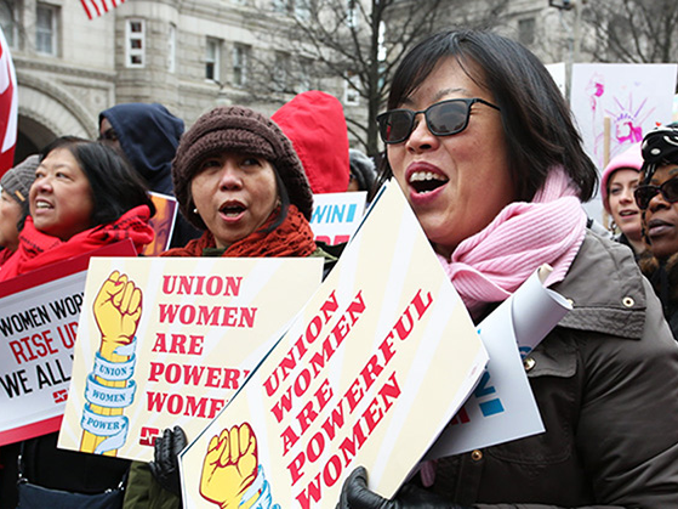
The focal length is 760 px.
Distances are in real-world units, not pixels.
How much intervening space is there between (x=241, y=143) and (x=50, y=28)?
2361 centimetres

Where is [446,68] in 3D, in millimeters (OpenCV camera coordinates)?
(234, -403, 1668)

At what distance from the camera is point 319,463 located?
134 cm

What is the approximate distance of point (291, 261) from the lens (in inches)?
81.3

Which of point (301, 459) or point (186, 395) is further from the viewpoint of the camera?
point (186, 395)

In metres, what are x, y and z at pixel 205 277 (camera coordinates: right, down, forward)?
(-0.39, 0.07, 2.21)

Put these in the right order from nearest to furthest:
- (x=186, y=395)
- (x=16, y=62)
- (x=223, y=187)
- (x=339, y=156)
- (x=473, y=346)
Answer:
(x=473, y=346), (x=186, y=395), (x=223, y=187), (x=339, y=156), (x=16, y=62)

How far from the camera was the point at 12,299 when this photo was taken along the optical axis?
282 centimetres

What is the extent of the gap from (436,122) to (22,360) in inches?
79.0

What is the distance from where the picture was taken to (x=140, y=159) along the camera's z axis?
4.19 meters

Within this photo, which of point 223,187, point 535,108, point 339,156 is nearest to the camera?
point 535,108

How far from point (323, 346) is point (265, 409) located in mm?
181

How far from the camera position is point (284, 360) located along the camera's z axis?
1487 mm

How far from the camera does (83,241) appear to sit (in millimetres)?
3002

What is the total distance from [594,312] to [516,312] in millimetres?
297

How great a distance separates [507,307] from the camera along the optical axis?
1177 millimetres

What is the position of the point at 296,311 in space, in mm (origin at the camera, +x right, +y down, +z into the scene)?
(-114, 152, 2030)

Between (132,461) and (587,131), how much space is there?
18.1 ft

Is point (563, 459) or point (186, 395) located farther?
point (186, 395)

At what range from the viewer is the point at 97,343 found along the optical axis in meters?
2.35

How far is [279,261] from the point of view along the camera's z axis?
2.09 meters

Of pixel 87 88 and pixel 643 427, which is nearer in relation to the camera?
pixel 643 427

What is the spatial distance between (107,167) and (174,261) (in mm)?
1186
